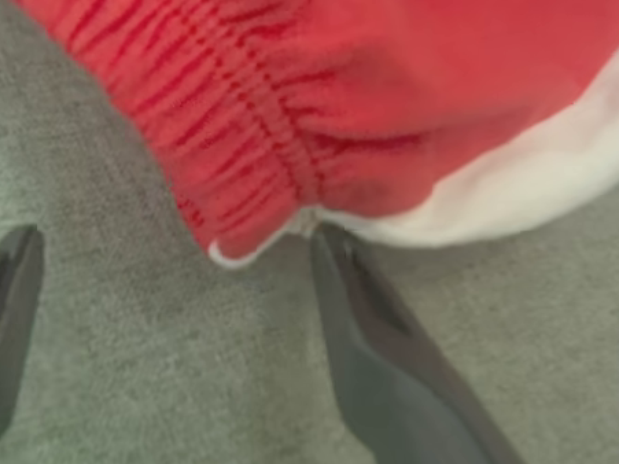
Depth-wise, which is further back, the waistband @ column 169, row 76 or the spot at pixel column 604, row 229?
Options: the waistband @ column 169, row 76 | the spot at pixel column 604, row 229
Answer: the spot at pixel column 604, row 229
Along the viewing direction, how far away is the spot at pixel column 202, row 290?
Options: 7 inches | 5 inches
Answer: 5 inches
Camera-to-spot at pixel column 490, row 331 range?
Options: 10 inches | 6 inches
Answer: 6 inches
